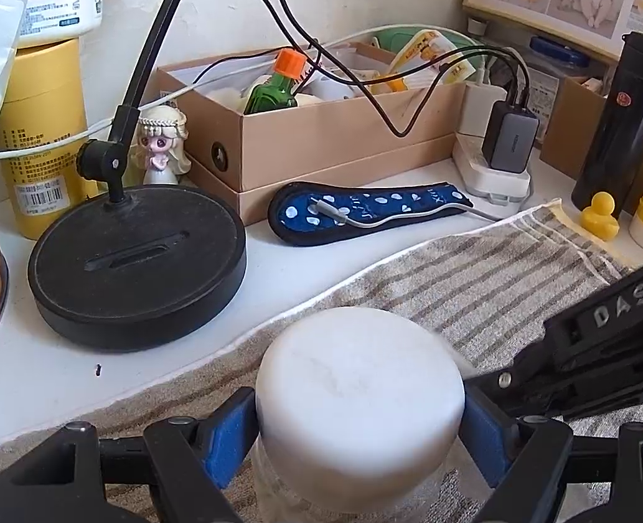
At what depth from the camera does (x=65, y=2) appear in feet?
0.846

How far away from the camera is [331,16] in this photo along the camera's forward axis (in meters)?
0.523

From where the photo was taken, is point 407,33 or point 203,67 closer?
point 203,67

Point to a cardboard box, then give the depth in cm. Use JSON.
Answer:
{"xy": [326, 138], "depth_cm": 37.7}

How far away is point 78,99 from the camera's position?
1.033 feet

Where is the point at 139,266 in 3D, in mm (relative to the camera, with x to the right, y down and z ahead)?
(-117, 2, 285)

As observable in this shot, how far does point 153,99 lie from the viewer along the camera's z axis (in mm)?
418

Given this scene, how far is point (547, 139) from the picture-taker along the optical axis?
0.541 meters

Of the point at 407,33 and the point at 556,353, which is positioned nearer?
the point at 556,353

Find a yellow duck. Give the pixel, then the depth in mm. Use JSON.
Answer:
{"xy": [600, 216], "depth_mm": 412}

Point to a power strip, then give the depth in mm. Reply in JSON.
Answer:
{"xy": [495, 181], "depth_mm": 440}

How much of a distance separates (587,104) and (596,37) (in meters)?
0.123

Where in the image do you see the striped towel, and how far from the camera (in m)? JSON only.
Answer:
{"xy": [488, 281], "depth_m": 0.340}

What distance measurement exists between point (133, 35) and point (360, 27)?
0.299 meters

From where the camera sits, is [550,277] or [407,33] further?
[407,33]

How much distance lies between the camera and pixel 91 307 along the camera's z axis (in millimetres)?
253

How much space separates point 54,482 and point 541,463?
9.3cm

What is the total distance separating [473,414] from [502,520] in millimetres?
56

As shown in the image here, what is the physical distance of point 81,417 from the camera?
22.3 centimetres

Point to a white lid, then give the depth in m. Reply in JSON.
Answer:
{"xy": [360, 393], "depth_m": 0.114}

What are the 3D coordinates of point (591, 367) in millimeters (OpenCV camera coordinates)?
(102, 39, 152)

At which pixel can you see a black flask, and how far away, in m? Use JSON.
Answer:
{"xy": [631, 119], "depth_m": 0.376}

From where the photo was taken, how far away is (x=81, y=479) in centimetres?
7.0
